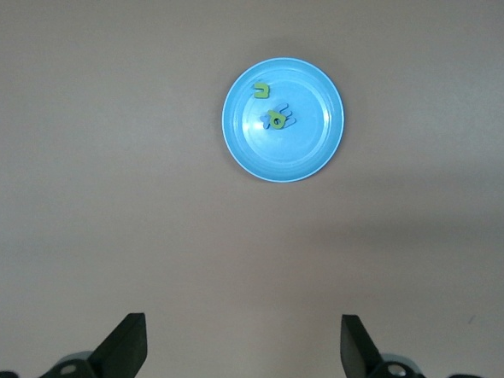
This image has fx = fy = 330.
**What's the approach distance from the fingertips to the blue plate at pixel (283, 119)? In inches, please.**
15.8

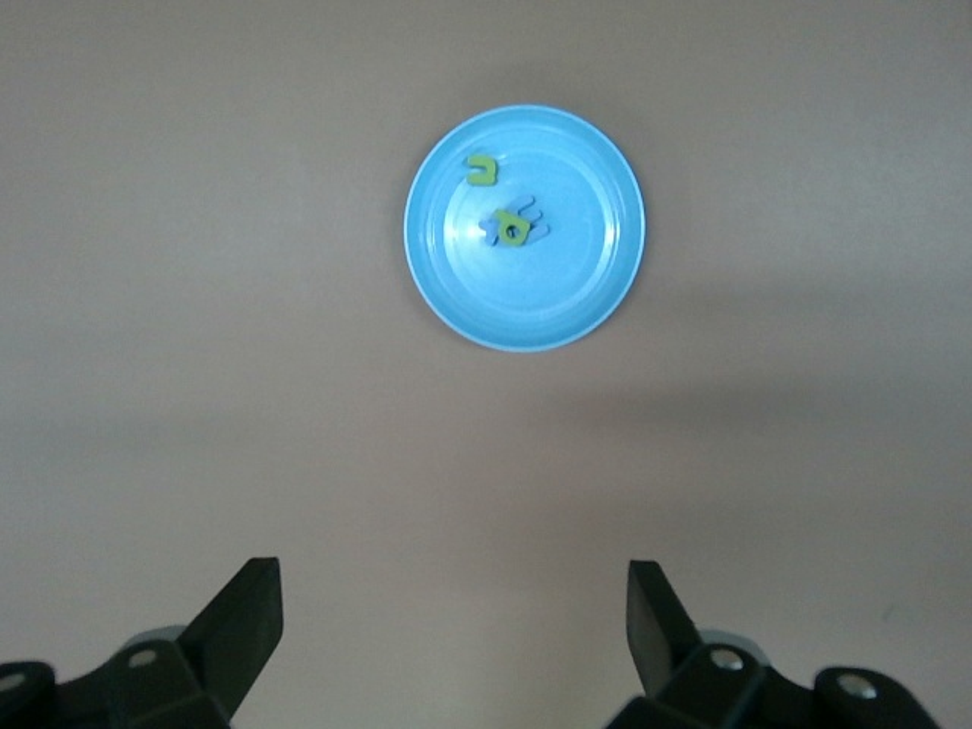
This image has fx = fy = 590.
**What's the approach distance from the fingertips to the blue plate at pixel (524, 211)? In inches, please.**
13.9

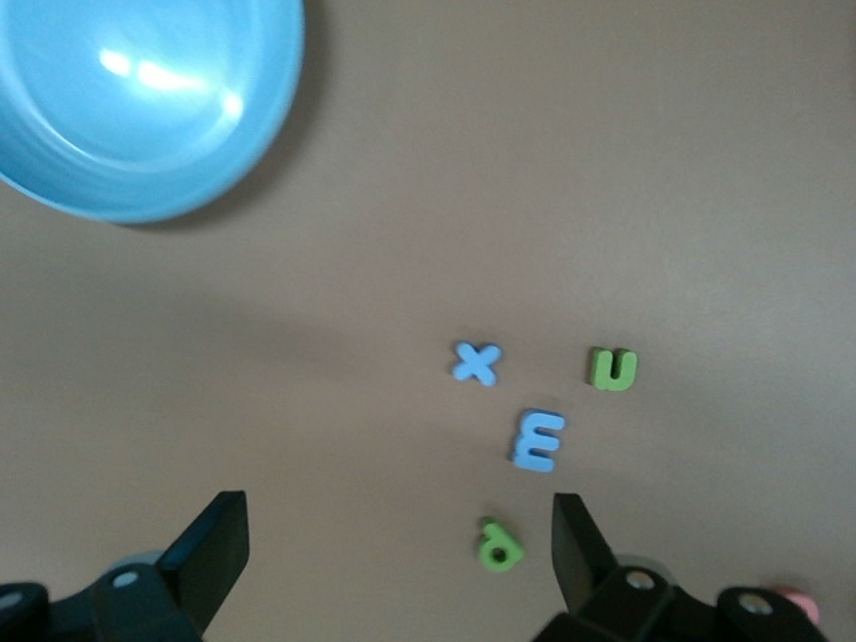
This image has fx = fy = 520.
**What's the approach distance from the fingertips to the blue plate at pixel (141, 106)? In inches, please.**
5.0

